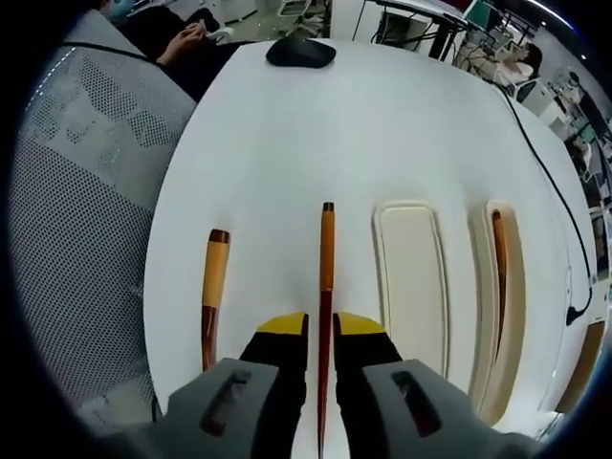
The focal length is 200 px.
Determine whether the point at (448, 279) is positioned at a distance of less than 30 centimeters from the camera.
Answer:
Yes
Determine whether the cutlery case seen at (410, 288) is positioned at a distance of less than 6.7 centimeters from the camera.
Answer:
No
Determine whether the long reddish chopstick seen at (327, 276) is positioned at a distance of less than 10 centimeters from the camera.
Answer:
No
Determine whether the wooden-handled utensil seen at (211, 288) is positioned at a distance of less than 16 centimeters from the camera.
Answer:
Yes
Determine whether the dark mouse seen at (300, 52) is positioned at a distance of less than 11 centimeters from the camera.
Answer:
No
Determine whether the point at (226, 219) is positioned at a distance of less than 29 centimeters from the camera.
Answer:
Yes
